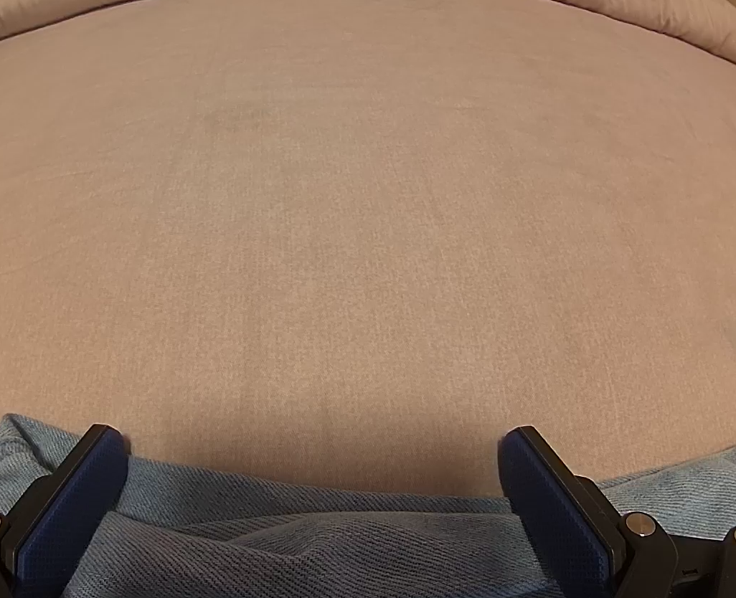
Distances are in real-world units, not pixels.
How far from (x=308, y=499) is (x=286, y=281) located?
0.211ft

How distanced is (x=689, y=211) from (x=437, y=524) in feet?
0.61

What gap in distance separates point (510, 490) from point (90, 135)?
23.0cm

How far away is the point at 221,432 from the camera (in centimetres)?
10.1

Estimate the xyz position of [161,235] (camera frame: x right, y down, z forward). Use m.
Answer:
(-0.071, -0.022, 0.139)

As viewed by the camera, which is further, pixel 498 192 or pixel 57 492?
pixel 498 192

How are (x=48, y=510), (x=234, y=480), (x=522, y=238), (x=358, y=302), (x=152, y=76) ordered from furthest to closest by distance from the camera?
(x=152, y=76) → (x=522, y=238) → (x=358, y=302) → (x=234, y=480) → (x=48, y=510)

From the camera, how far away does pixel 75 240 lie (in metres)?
0.14

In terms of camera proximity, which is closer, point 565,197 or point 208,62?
point 565,197

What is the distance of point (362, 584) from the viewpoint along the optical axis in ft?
0.24

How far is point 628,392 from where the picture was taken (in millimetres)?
114

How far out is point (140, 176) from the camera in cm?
15.8

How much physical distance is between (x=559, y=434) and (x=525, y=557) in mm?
36

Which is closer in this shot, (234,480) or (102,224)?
(234,480)

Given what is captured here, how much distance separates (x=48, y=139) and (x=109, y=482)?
0.19 m

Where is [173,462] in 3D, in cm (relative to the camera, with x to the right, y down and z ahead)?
(-4.7, 4.0, 9.5)

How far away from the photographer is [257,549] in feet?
0.26

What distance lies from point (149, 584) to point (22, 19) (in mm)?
564

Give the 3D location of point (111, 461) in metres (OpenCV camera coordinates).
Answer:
(-0.059, 0.039, 0.086)

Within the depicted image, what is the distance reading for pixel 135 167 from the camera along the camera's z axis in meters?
0.16

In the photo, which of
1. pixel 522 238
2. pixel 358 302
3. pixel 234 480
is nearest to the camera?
pixel 234 480

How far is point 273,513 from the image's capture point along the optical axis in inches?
3.55

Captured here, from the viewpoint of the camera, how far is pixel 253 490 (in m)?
0.09
